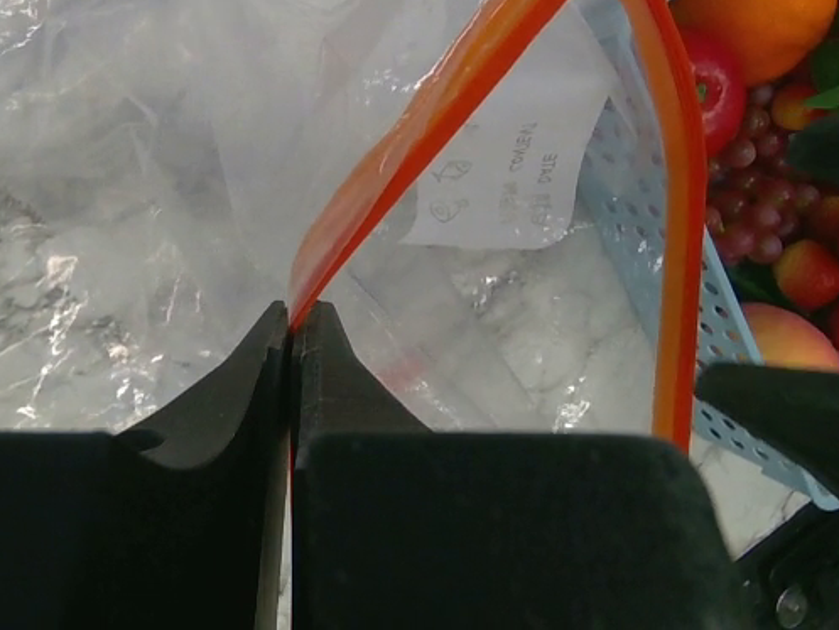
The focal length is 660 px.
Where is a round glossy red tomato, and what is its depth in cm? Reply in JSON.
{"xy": [723, 97], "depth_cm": 31.5}
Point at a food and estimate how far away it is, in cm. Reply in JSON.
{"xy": [768, 4], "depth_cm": 32.3}
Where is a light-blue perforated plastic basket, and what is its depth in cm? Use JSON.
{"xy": [622, 215], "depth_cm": 36.3}
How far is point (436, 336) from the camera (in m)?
0.35
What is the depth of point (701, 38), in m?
0.32
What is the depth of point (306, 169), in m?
0.32
